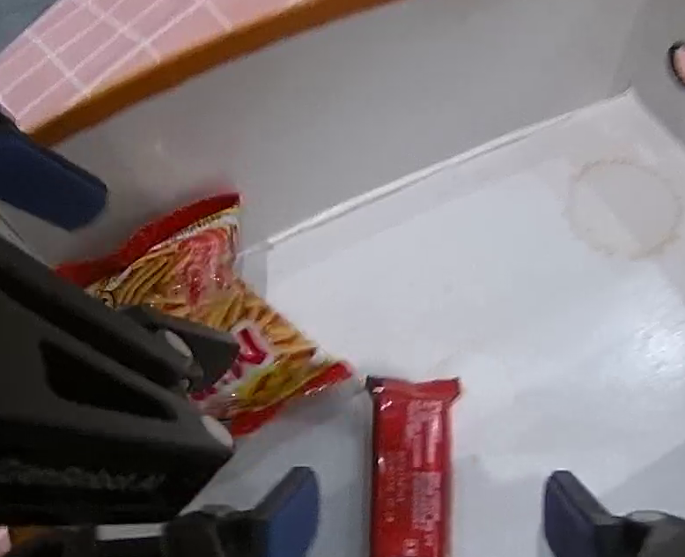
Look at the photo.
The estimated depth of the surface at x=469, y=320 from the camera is 0.268 m.
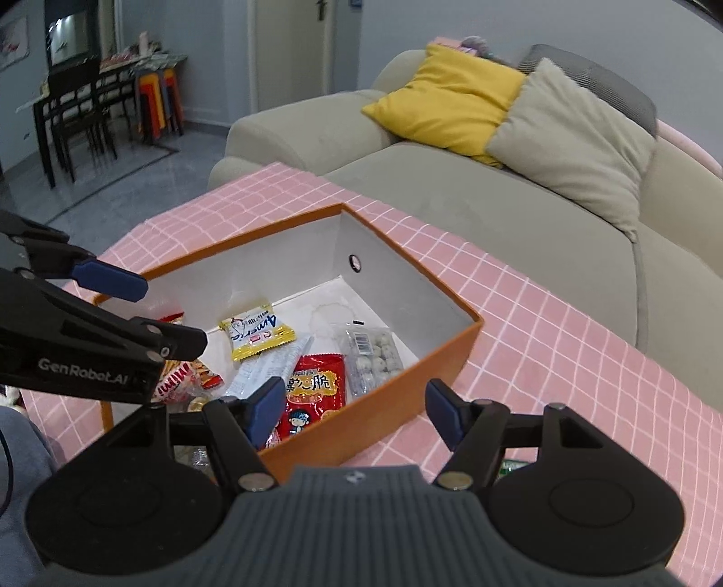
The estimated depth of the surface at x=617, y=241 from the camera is 0.601 m.
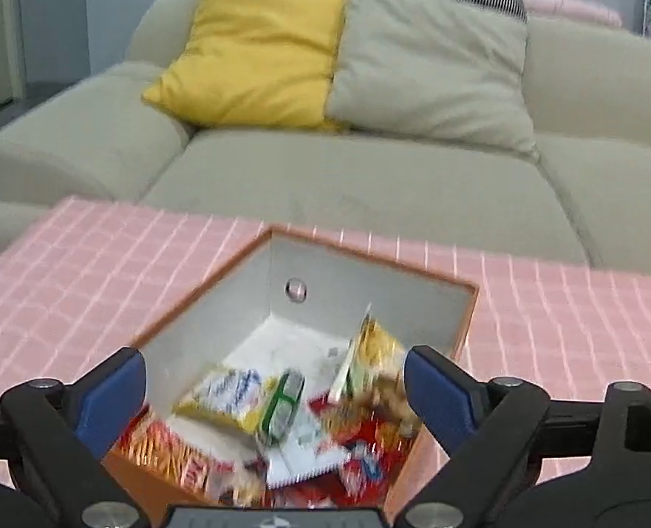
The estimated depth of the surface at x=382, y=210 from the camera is 0.839 m.
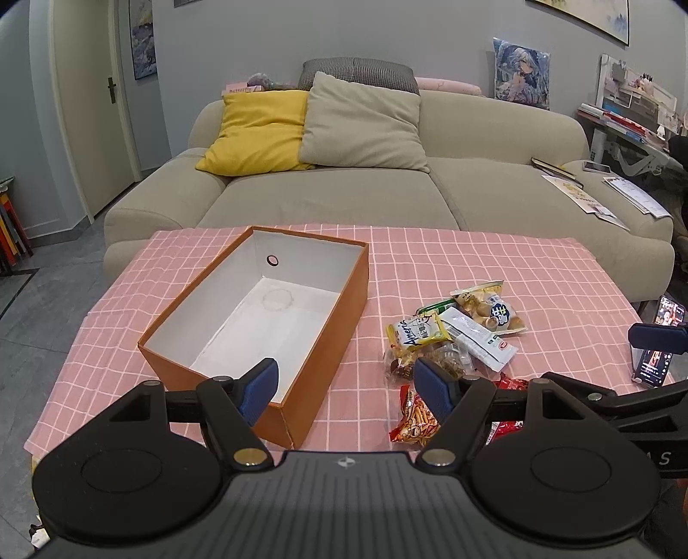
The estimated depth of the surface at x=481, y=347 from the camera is 0.437 m.
